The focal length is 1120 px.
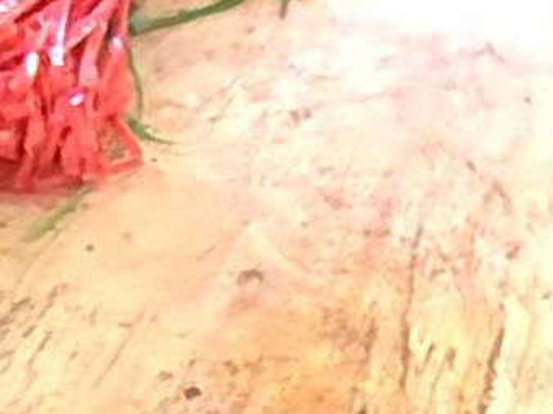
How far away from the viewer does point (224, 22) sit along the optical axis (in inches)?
21.47

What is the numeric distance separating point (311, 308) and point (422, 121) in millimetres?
134

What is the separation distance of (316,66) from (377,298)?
0.151 metres

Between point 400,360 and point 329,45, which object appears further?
point 329,45

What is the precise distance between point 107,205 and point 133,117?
5.8cm

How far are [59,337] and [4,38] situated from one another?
0.130 metres

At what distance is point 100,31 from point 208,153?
78 mm

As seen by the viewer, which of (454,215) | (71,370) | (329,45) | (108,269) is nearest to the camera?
(71,370)

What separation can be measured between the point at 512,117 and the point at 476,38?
0.062m

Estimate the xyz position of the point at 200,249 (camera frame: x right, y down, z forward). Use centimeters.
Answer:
(-2.9, 1.6, 42.1)

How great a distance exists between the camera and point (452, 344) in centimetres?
39.9

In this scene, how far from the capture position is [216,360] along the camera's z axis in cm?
37.9

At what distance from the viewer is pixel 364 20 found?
0.562m

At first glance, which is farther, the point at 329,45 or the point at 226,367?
the point at 329,45

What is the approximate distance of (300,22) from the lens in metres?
0.552

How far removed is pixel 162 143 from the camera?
18.36 inches

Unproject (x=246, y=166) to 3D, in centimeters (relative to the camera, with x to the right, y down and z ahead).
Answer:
(-1.3, -1.7, 46.1)

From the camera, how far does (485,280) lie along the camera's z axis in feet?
1.397

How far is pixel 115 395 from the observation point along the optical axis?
14.24 inches

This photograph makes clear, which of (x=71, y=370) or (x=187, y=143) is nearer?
(x=71, y=370)

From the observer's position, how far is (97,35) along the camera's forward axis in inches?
19.24

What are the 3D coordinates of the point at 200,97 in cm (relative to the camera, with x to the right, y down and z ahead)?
(-3.4, -4.8, 49.7)

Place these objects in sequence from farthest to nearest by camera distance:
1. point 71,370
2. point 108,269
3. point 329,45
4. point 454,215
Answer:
point 329,45 > point 454,215 > point 108,269 > point 71,370
